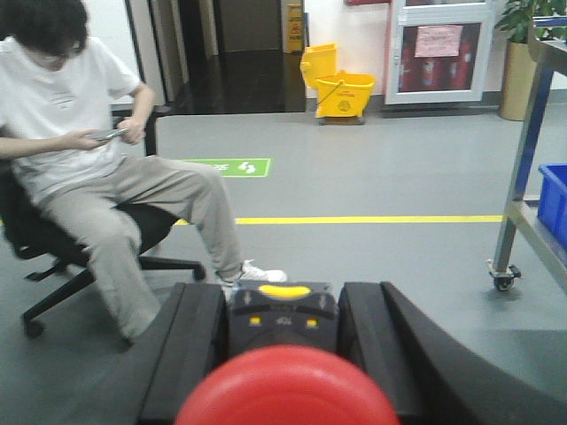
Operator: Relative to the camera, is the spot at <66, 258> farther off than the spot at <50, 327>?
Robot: no
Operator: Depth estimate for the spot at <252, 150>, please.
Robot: 2.94 meters
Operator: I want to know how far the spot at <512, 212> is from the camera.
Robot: 1.42 meters
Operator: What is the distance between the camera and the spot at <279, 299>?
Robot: 0.11 meters
